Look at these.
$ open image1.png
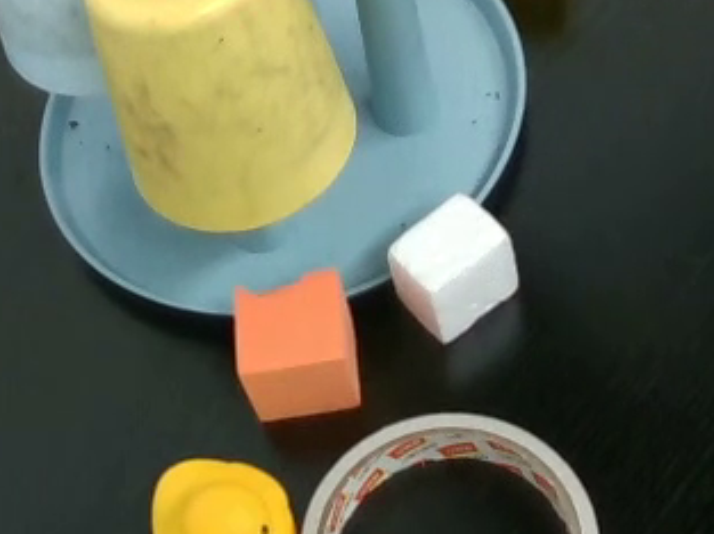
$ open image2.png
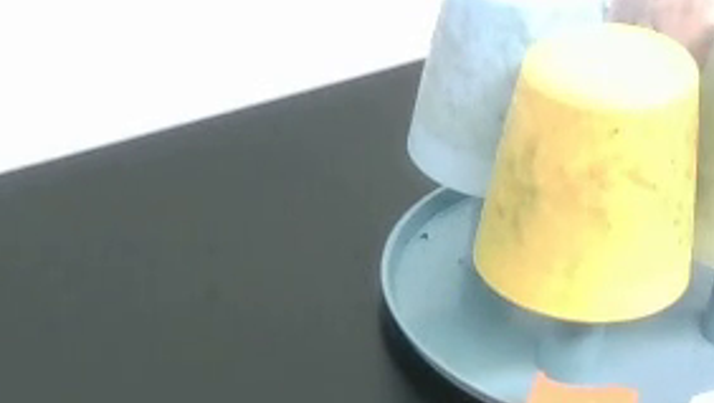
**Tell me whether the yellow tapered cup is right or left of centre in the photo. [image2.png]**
right

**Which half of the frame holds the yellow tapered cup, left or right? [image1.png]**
left

